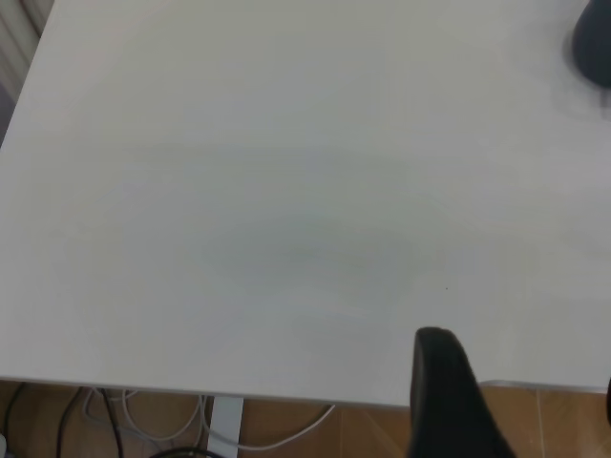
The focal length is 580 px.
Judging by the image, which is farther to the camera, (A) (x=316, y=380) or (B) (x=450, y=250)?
(B) (x=450, y=250)

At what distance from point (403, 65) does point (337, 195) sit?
0.536 ft

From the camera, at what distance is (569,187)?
52.2cm

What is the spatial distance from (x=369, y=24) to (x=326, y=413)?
0.795 m

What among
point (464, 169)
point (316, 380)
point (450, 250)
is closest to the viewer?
point (316, 380)

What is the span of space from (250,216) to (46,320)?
18.5cm

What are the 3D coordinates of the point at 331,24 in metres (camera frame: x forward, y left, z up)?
(0.609, -0.020, 0.220)

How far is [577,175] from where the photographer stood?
528mm

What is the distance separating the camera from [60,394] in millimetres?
1198

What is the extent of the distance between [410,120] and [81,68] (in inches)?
12.92

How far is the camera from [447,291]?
1.573ft

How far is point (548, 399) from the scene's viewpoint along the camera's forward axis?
1.197m

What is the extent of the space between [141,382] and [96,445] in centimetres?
81.2

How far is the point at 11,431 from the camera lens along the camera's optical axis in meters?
1.168

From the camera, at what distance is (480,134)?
21.59 inches

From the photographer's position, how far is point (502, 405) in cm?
118.7

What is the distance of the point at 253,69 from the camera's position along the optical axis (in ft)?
1.915

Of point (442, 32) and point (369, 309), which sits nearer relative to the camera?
point (369, 309)

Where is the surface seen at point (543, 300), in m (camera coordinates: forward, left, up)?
(0.476, -0.187, -0.052)

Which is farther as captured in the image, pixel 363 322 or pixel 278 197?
pixel 278 197

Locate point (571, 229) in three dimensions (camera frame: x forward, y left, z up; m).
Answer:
(0.504, -0.221, 0.006)

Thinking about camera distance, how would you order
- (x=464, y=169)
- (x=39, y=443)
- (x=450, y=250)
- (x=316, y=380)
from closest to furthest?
(x=316, y=380) < (x=450, y=250) < (x=464, y=169) < (x=39, y=443)

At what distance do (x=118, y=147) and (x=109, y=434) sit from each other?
2.642ft
